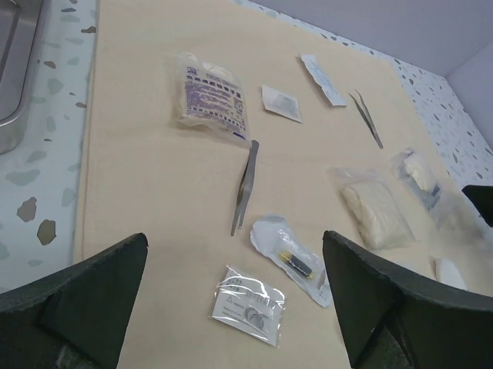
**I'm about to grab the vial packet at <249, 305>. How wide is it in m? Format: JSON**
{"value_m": 0.047}

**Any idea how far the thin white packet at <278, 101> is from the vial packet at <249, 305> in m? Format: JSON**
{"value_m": 0.285}

